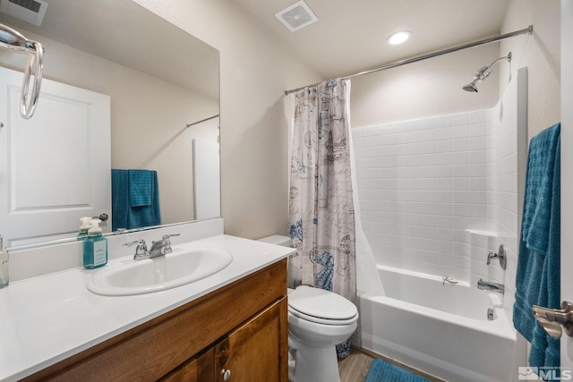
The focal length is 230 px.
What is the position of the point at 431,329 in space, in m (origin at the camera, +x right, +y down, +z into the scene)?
(0.89, 0.85, 1.42)

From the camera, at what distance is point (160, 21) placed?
3.80ft

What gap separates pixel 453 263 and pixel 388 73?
187cm

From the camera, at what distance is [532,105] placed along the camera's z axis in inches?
43.9

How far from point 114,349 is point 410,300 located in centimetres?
226

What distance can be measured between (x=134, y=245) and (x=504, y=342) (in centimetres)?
193

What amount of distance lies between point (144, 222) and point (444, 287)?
226 cm

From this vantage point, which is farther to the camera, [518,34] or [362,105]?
[362,105]

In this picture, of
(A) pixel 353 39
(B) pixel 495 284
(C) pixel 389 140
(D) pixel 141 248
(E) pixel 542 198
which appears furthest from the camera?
(C) pixel 389 140

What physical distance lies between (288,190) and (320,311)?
999 mm

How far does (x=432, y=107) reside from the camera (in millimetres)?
2133

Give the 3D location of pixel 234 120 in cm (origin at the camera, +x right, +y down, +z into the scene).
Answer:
(-34, -46, 151)

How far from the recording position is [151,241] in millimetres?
1101

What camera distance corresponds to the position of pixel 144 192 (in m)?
1.11

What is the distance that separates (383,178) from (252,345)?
1927 millimetres

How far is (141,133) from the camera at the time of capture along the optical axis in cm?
110

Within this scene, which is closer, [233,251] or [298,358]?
[233,251]

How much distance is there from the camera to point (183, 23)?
4.10 feet

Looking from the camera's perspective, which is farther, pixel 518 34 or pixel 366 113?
pixel 366 113

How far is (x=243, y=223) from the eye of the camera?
158cm

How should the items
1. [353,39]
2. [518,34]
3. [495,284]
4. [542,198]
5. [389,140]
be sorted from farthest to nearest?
[389,140]
[353,39]
[495,284]
[518,34]
[542,198]

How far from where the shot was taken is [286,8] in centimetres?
156

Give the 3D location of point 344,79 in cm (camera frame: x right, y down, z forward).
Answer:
(42, -81, 168)
